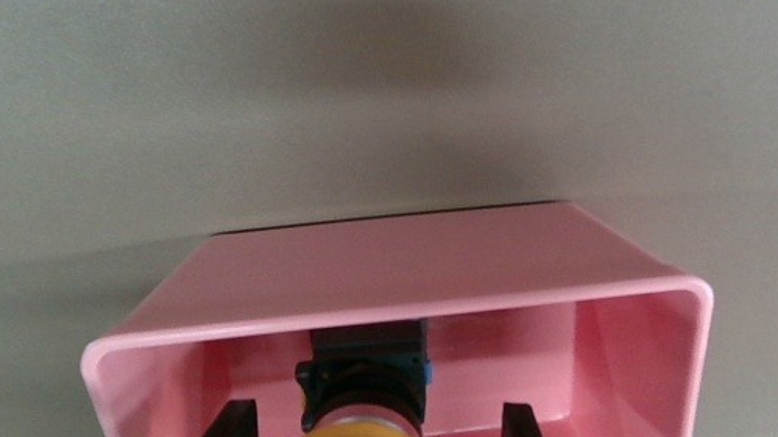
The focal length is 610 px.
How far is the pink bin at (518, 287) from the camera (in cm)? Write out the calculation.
True span ≈ 14.2 cm
Opposite edges: (103, 429), (699, 375)
Span in pixels = √((699 - 103)² + (429 - 375)²) = 598 px
Distance from the camera = focal length · true span / span in pixels = 610 · 14.2 / 598 = 14.5 cm
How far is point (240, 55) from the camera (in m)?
0.18
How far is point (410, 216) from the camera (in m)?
0.20
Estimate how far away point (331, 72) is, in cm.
18.2
